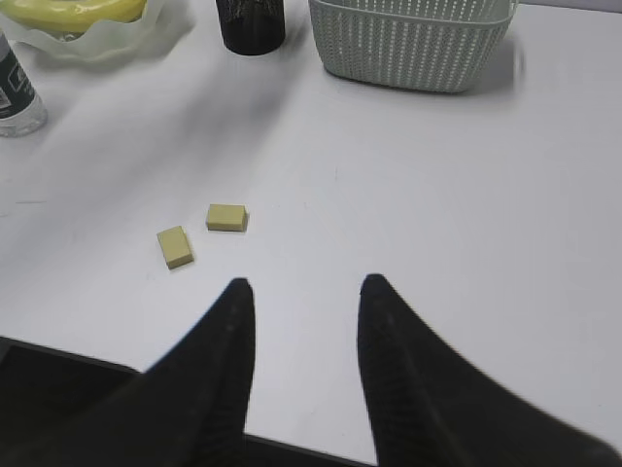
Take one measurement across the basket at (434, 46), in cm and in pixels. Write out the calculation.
Actual span ~ 17.5 cm
Opposite edges: (317, 46), (496, 46)
Span in pixels = 496 - 317 = 179 px
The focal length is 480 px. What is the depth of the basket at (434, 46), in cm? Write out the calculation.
Depth = focal length * actual span / span in pixels = 480 * 17.5 / 179 = 46.9 cm
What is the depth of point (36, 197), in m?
0.432
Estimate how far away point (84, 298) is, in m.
0.369
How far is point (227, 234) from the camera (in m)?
0.401
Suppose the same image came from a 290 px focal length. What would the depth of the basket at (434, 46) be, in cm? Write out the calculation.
Depth = focal length * actual span / span in pixels = 290 * 17.5 / 179 = 28.4 cm
